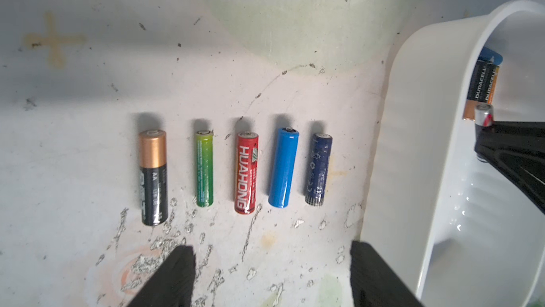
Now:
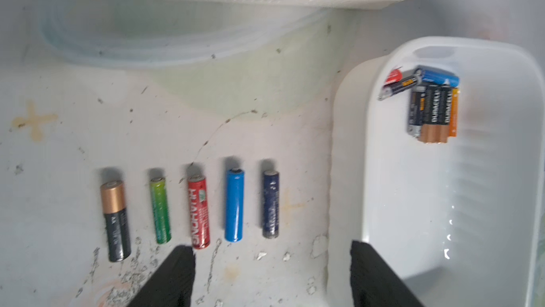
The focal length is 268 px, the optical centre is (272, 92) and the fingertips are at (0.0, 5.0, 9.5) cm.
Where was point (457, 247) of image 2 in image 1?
[469, 222]
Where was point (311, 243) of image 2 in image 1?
[346, 212]
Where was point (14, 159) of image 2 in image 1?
[24, 89]
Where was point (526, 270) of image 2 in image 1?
[540, 251]
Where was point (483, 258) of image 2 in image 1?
[496, 235]
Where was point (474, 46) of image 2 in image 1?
out of view
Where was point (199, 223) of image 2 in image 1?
[248, 185]
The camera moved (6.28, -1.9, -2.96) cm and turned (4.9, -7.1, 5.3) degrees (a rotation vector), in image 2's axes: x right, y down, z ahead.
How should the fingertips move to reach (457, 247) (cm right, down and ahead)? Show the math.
Match in image 1: (469, 222)
Lens distortion: small
Corrected for the turn = (469, 222) rotated by (-4.9, 7.1, -5.3) degrees = (552, 245)
Shift in x = 552 - 457 = 95 px
Pixels from centre = 552 - 272 = 280 px
Depth = (focal length * move right - pixels from centre * move ahead) / shift = (268 * 6.28 - 280 * (-2.96)) / 95 = (1683.04 - (-828.8)) / 95 = 2511.84 / 95 = 26.4 cm
Right of the camera ≈ 18.3 cm
Down from the camera ≈ 14.3 cm
Offset = (right, down, depth) - fingertips = (18.3, 14.3, 26.4) - (0.0, 5.0, 9.5) = (18.3, 9.3, 16.9) cm
Between the fingers? no
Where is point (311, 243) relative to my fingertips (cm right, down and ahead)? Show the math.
Match in image 1: (346, 212)
Lens distortion: small
Corrected for the turn = (346, 212) rotated by (-4.9, 7.1, -5.3) degrees = (401, 237)
Shift in x = 401 - 311 = 90 px
Pixels from centre = 401 - 272 = 129 px
Depth = (focal length * move right - pixels from centre * move ahead) / shift = (268 * 6.28 - 129 * (-2.96)) / 90 = (1683.04 - (-381.84)) / 90 = 2064.88 / 90 = 22.9 cm
Right of the camera ≈ 3.3 cm
Down from the camera ≈ 12.0 cm
Offset = (right, down, depth) - fingertips = (3.3, 12.0, 22.9) - (0.0, 5.0, 9.5) = (3.3, 7.0, 13.4) cm
Between the fingers? no
